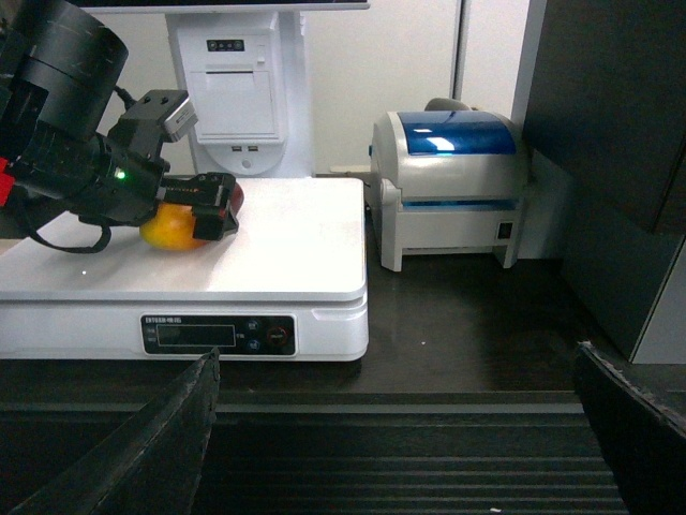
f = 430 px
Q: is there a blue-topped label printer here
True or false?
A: true
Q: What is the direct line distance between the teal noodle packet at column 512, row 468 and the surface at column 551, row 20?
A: I can't answer that: there isn't a teal noodle packet in the photo.
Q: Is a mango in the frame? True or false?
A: true
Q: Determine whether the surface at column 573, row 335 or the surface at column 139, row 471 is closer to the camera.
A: Pretty sure it's the surface at column 139, row 471.
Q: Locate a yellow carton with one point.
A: I can't answer that: there isn't a yellow carton in the photo.
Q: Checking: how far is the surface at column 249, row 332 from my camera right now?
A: I'd say 375 millimeters.
